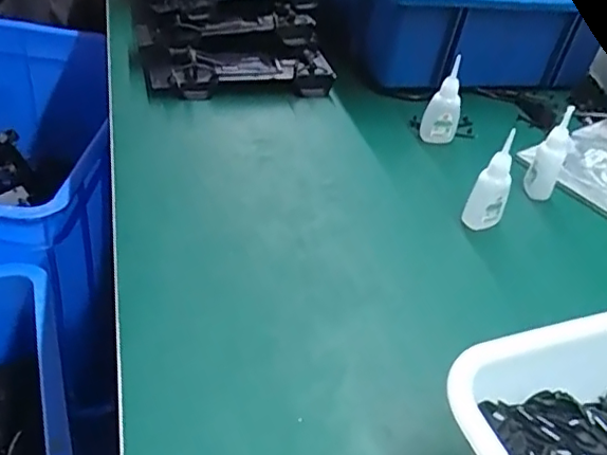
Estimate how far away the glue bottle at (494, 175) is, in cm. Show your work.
Edges: (515, 127), (470, 229)
Actual span ≈ 8.9 cm
Span in pixels = √((515 - 470)² + (229 - 127)²) = 111 px
Focal length ≈ 610 px
Depth = focal length · actual span / span in pixels = 610 · 8.9 / 111 = 48.9 cm
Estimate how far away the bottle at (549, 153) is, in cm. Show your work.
Edges: (570, 105), (532, 200)
Actual span ≈ 9.0 cm
Span in pixels = √((570 - 532)² + (200 - 105)²) = 102 px
Depth = focal length · actual span / span in pixels = 610 · 9.0 / 102 = 53.8 cm
